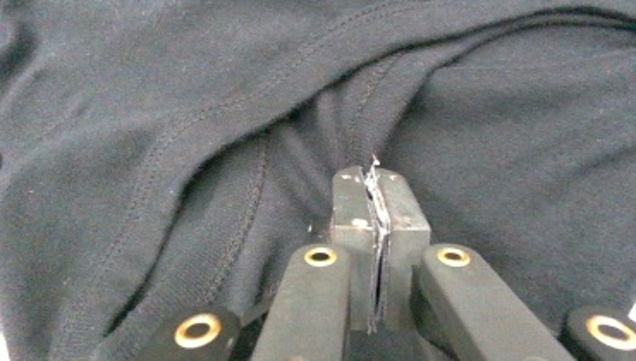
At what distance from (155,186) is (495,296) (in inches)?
5.67

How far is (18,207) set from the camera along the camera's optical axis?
17.0 cm

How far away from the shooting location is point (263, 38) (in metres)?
0.161

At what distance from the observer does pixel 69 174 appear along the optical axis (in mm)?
173

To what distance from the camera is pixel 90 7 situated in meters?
0.194

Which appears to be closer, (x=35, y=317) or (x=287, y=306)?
(x=287, y=306)

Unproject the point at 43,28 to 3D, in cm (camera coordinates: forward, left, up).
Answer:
(20.7, 14.8, 8.2)

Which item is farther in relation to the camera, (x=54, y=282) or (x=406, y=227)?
(x=54, y=282)

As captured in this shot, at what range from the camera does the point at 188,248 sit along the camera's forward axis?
0.488 ft

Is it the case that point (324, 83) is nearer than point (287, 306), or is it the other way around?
point (287, 306)

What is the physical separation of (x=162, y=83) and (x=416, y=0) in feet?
0.381

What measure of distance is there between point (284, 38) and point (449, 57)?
0.069 meters

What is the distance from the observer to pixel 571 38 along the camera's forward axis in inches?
5.01

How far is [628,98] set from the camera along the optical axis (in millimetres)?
120

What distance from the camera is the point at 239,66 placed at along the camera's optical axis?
161 millimetres

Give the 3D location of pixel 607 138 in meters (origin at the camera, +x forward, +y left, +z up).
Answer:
(0.120, -0.097, 0.014)

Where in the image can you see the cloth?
(489, 100)

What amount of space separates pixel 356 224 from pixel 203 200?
0.321 feet
